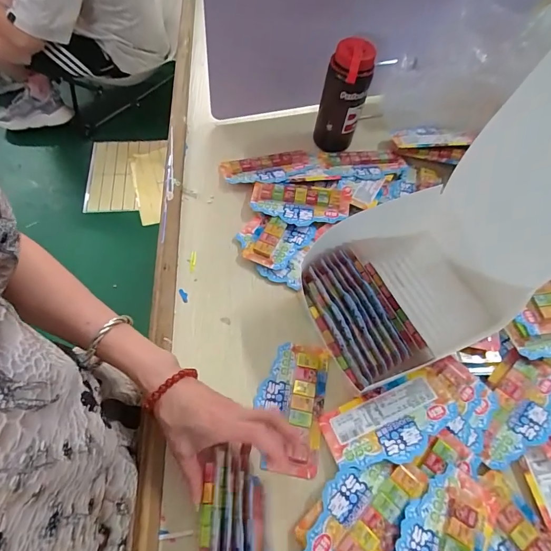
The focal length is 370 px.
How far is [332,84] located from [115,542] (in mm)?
596

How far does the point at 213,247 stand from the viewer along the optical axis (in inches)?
20.92

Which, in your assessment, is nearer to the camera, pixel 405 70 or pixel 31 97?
pixel 405 70

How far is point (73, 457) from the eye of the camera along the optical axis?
24.1cm

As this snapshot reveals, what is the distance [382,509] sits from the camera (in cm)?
36.6

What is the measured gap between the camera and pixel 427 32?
1.982ft

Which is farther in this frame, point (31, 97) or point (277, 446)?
point (31, 97)

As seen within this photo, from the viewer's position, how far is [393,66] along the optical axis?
644 mm

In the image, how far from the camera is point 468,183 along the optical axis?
421mm

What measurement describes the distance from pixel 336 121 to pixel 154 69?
1.105 m

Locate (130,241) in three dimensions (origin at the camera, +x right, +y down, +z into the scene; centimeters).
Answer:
(-53.6, -12.6, 137.5)

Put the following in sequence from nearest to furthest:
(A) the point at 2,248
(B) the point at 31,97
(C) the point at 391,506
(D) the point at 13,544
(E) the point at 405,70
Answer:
(D) the point at 13,544
(A) the point at 2,248
(C) the point at 391,506
(E) the point at 405,70
(B) the point at 31,97

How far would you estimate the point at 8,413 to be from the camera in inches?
7.57

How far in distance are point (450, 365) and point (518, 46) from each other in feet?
1.653

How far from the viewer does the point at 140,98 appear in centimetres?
140.5

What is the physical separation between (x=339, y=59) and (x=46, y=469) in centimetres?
54.2

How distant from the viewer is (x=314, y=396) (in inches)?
17.27

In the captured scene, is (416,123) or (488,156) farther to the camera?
(416,123)

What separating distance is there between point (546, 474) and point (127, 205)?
1.398 m

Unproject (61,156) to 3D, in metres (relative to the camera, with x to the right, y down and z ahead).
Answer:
(-0.826, -0.458, 1.431)

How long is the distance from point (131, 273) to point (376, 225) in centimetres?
119.5

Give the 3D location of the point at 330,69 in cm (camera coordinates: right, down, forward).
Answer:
(7.7, -29.2, 52.6)

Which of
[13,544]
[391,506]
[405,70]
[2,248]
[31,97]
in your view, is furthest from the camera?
[31,97]
